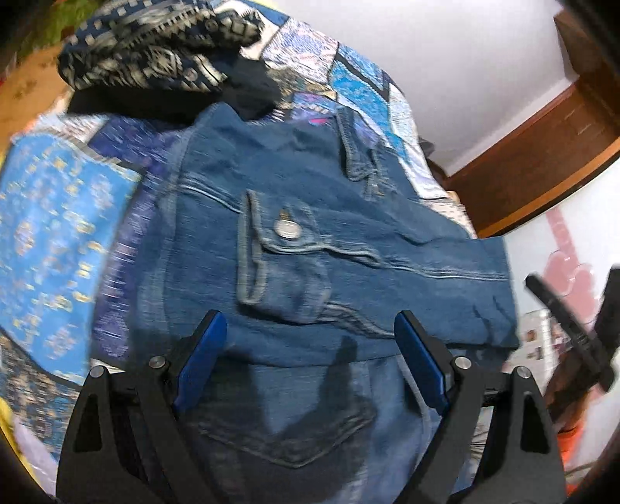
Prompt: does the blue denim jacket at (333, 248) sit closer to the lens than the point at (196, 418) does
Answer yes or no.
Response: no

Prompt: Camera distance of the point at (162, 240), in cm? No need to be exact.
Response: It's 14 cm away.

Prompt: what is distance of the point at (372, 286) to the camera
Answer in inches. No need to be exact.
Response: Around 7 in.

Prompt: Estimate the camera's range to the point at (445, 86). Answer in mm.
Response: Approximately 1167 mm.

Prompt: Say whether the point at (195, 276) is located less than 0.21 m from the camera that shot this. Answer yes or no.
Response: yes

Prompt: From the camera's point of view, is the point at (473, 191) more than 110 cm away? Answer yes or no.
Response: yes

